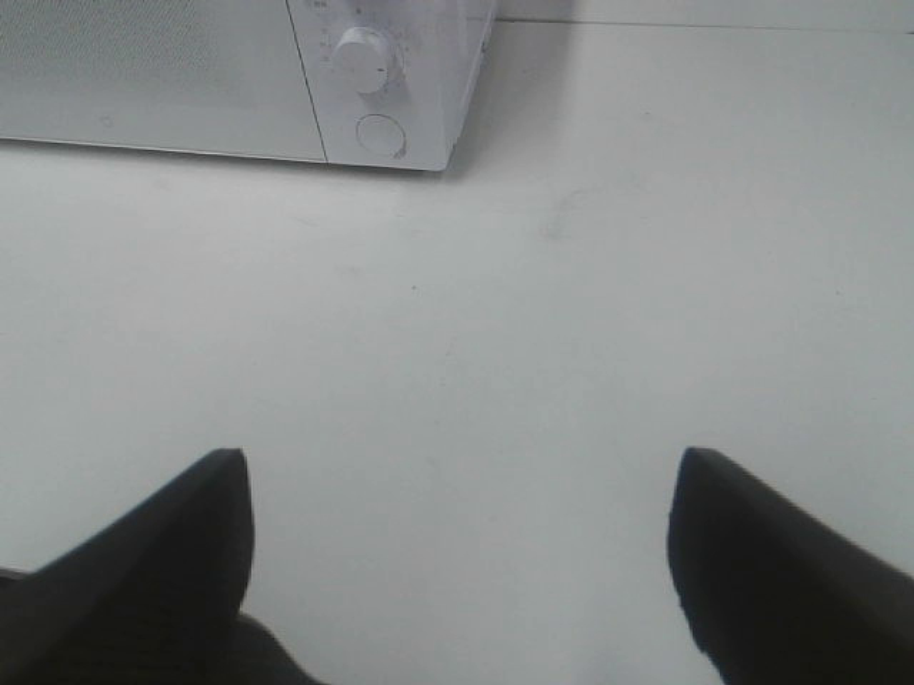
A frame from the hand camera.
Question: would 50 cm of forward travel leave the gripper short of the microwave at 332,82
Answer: No.

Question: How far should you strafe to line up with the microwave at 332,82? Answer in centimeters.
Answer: 7.5 cm to the left.

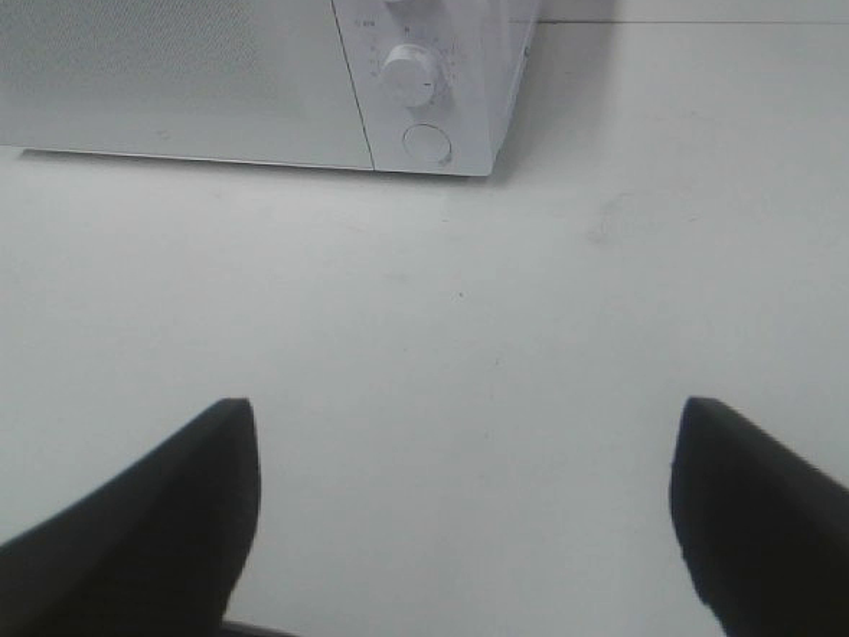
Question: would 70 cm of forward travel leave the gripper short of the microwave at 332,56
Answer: No.

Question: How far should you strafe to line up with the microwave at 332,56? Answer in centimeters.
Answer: 7.7 cm to the left.

